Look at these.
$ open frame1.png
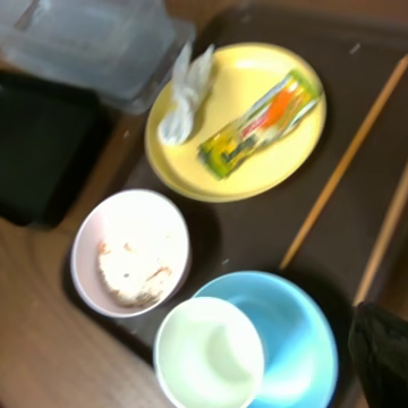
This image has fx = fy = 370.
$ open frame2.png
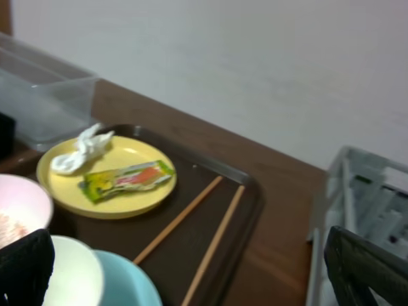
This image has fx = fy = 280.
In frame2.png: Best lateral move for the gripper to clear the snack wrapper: right.
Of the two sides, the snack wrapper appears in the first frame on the right.
